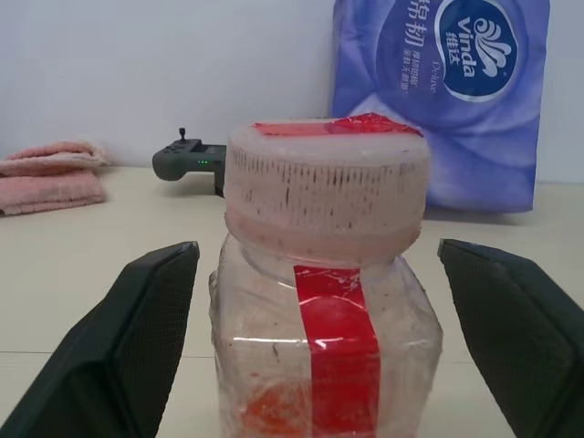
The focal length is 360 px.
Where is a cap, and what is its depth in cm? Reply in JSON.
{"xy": [319, 189], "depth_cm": 6.2}
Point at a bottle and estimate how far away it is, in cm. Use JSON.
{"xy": [327, 332], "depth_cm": 6.7}
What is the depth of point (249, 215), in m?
0.067
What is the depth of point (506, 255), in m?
0.078
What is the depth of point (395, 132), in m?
0.071
